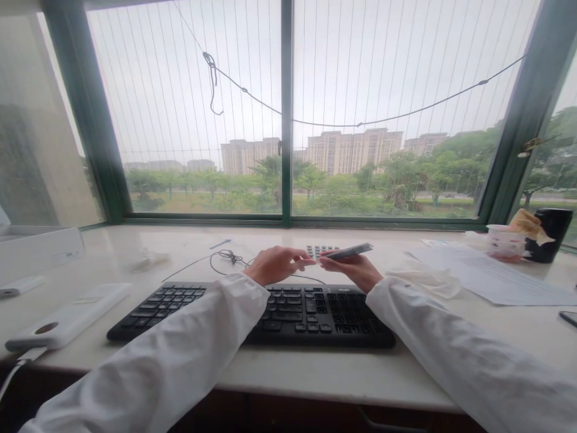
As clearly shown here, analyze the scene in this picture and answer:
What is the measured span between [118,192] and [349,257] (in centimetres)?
129.9

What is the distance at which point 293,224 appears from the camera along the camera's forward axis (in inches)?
37.56

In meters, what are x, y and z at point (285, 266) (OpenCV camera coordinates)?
(-0.005, 0.123, 0.347)

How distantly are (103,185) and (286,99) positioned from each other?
1.095 m

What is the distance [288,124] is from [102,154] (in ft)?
3.066

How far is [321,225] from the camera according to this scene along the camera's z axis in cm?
92.0

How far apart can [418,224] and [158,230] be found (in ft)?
4.142

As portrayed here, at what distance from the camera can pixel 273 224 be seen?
3.156 feet

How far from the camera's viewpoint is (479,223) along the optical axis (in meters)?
0.872

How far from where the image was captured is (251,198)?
6.368 metres

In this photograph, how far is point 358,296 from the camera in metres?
0.360

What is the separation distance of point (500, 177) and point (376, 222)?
0.573 metres

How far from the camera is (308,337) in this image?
0.276 m

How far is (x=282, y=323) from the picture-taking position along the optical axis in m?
0.292

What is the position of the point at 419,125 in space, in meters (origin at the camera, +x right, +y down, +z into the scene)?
(3.512, -3.202, 4.905)

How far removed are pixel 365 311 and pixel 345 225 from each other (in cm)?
62.9

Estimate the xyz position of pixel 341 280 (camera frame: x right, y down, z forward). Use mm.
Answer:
(124, 198, 436)

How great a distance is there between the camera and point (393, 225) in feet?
2.952
